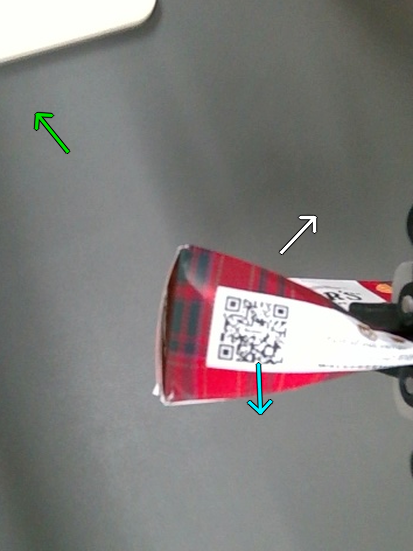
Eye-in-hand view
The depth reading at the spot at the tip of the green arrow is 470 mm.
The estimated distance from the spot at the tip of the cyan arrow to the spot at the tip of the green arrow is 383 mm.
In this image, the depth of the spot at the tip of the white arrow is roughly 505 mm.
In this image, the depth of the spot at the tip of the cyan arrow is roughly 476 mm.
